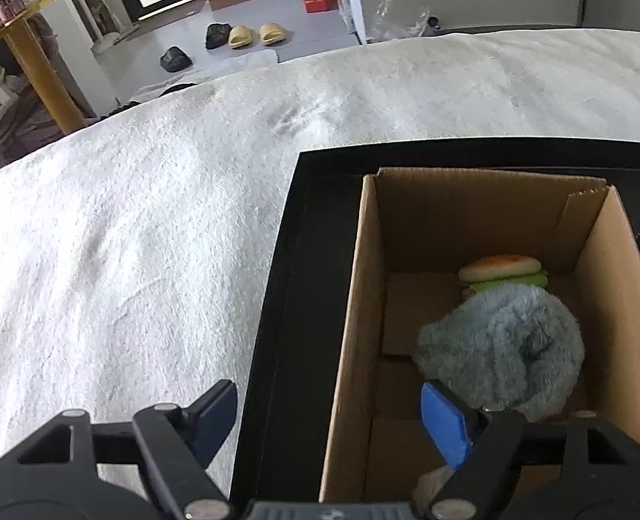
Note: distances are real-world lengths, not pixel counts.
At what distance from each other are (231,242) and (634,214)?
1.135ft

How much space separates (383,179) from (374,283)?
2.23 inches

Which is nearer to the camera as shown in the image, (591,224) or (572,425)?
(572,425)

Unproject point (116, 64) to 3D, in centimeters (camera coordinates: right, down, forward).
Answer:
(-115.2, -112.3, 200.1)

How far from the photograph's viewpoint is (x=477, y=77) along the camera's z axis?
0.444 metres

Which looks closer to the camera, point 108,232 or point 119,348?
point 119,348

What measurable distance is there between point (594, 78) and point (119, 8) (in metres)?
2.959

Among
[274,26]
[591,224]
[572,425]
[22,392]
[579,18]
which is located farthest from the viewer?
[274,26]

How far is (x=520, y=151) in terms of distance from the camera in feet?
1.056

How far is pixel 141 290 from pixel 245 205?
0.400 feet

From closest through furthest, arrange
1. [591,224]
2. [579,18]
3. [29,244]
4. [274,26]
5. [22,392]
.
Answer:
[591,224], [22,392], [29,244], [579,18], [274,26]

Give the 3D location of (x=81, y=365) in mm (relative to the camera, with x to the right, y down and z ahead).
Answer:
(-206, 88, 312)

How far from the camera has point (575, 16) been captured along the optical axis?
3.941ft

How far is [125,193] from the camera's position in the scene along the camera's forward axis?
1.491ft

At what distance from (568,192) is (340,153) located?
0.646 ft

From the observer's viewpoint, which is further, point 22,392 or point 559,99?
point 559,99

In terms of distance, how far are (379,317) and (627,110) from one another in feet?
1.312

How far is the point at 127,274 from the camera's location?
14.44 inches

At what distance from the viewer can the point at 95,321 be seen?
0.338m

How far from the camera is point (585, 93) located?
1.298ft

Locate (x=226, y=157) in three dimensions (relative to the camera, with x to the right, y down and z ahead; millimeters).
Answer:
(-102, -113, 443)

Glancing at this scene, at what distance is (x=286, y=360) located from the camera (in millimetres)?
270

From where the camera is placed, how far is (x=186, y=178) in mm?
436
